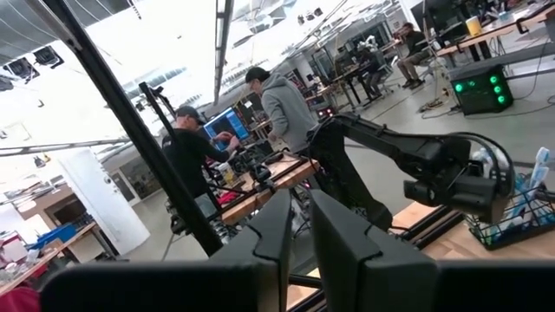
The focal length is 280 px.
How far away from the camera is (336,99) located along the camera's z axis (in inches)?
232.26

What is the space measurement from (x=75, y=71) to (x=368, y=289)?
4.54 m

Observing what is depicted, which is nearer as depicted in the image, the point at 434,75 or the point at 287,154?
the point at 287,154

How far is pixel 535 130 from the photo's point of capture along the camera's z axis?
242.6cm

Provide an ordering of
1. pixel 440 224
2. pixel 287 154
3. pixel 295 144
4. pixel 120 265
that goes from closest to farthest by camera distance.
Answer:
pixel 120 265 → pixel 440 224 → pixel 295 144 → pixel 287 154

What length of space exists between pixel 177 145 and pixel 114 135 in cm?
384.3

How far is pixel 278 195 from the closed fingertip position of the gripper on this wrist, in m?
0.01

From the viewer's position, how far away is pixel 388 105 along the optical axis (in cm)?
553.1

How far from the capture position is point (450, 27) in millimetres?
3646

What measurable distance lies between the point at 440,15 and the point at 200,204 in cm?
389.6

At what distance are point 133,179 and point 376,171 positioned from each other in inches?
171.64

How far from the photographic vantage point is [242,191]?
2106mm

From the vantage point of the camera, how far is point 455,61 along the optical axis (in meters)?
3.52

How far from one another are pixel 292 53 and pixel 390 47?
1938 millimetres

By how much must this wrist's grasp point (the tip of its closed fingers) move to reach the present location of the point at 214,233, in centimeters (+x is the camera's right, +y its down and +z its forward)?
(-15.1, 16.4, 53.5)

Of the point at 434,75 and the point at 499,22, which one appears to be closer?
the point at 499,22

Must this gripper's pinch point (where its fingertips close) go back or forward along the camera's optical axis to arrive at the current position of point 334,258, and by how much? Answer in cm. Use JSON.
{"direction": "back", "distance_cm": 3.0}

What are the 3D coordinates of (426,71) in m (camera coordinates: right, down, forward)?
(2.910, -1.593, 5.447)

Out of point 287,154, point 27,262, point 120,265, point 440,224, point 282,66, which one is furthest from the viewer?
point 282,66

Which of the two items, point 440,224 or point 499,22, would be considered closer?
point 440,224

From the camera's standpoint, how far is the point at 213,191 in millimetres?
2158

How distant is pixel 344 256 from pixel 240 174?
249.5cm

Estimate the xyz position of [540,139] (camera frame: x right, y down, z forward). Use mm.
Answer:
(2143, -109, 2272)

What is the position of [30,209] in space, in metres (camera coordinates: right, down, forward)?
(-4.157, 0.947, 4.742)

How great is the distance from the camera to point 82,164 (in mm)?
4836

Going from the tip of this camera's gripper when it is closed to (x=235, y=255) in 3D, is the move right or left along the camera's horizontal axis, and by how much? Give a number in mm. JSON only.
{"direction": "left", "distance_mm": 19}

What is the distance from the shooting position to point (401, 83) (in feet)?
19.30
